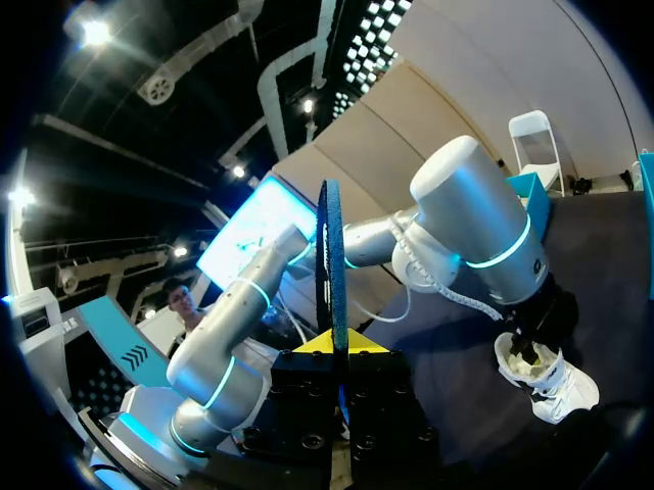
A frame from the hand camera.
Prompt: Depth check: which is nearer the camera, the spot at (222, 124) or the spot at (293, 142)? Tell me briefly.
Response: The spot at (222, 124), I think.

Prompt: Depth check: which is nearer the camera, the spot at (457, 143) or the spot at (392, 334)? Tell me briefly.
Response: The spot at (457, 143), I think.

Prompt: Depth check: which is nearer the camera, the spot at (461, 188) or the spot at (279, 100)? Tell me briefly.
Response: The spot at (461, 188), I think.

Prompt: How far is the spot at (214, 214) from me, looking through this camera? Answer in a sentence.
Response: That's 4.61 m.

Prompt: Please determine how far apart the spot at (279, 100) and the spot at (457, 143) are. Tell me briefly.
Response: roughly 5.27 m

Prompt: What is the Euclidean distance between the spot at (461, 188) and the spot at (392, 334)? Answer in a sentence.
Response: I get 0.73 m.

Prompt: Estimate how far the spot at (293, 142) lies from the spot at (222, 124) in the physical scene. Answer in a sentence.
Response: It comes to 2.04 m.

